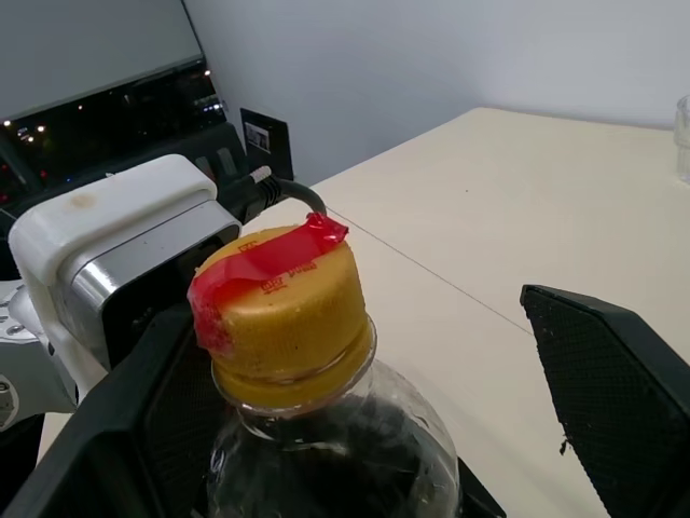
Prompt: To pick up the yellow cap, how wide is it across? Answer in centimetres.
Response: 3 cm.

Prompt: distance camera the bottle @ [266, 331]
Answer in centimetres.
Response: 6 cm.

